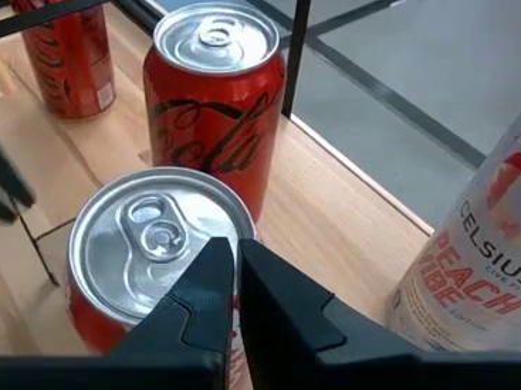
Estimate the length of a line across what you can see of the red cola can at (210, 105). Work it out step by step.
Physical size ≈ 6.0 cm
Endpoints: (147, 94), (278, 117)
Apparent size = √((278 − 147)² + (117 − 94)²) = 133 px
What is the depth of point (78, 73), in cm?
36.3
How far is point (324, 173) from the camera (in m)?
0.311
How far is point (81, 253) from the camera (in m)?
0.126
